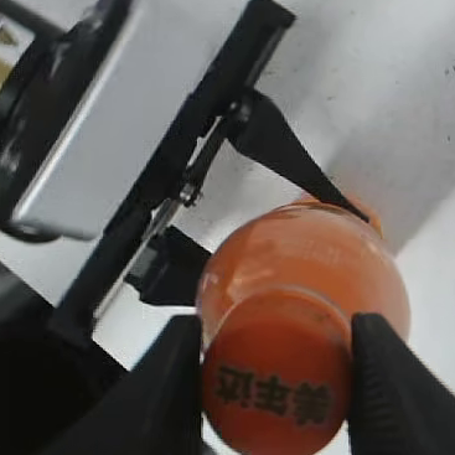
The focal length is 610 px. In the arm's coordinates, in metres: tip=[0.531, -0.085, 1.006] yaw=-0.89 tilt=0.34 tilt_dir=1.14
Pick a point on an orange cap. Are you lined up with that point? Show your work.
Orange cap: pixel (275, 388)
Going straight down, the gripper lands at: (278, 364)
Error right in the picture: about 0.000 m
Error up in the picture: about -0.001 m
Picture right, in the arm's axes = (cos(yaw), sin(yaw)) = (cos(-0.89), sin(-0.89)) = (0.629, -0.777)
Picture up, in the arm's axes = (-sin(yaw), cos(yaw)) = (0.777, 0.629)
Move = error right * picture right + error up * picture up = 0.000 * (0.629, -0.777) + (-0.001) * (0.777, 0.629) = (-0.001, -0.001) m
Target = tip + move = (0.531, -0.085) + (-0.001, -0.001) = (0.530, -0.086) m
Length of the move = sqrt((-0.001)^2 + (-0.001)^2) = 0.001 m
Lined up (within 0.02 m)? 0.001 < 0.02, so yes
